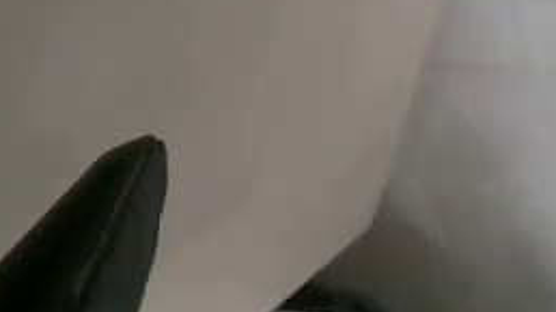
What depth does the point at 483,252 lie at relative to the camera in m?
0.711

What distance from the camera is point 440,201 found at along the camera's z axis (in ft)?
2.365

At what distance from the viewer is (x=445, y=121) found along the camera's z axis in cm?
71.6

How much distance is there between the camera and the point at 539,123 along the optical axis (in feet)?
2.253

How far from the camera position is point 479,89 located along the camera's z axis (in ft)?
2.310

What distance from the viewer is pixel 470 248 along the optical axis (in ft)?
2.345

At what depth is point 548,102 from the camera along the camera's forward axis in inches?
26.92
